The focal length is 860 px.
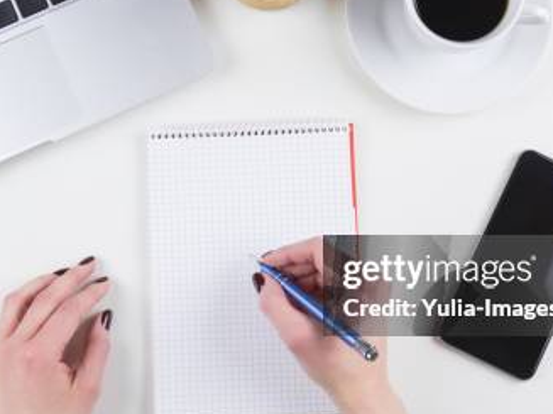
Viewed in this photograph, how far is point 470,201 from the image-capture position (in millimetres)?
890

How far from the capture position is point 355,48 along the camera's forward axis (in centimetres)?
85

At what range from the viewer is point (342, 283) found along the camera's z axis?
863 millimetres

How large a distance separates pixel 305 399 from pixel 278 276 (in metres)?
0.13

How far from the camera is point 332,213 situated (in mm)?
879

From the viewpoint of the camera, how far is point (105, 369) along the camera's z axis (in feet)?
2.85

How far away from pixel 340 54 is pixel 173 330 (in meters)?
0.33

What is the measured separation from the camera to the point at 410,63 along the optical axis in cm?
86

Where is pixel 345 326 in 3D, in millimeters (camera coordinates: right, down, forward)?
(66, 115, 836)

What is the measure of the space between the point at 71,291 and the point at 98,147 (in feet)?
0.49

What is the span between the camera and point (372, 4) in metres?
0.86

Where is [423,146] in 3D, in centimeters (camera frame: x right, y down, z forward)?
(15, -6, 89)

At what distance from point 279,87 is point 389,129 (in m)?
0.12

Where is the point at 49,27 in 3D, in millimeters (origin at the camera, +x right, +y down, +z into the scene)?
(-226, -179, 842)

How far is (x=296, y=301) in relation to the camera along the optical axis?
840 millimetres

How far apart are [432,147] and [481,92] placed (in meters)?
0.07

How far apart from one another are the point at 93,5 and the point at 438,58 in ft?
1.14

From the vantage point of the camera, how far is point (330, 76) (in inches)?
34.9
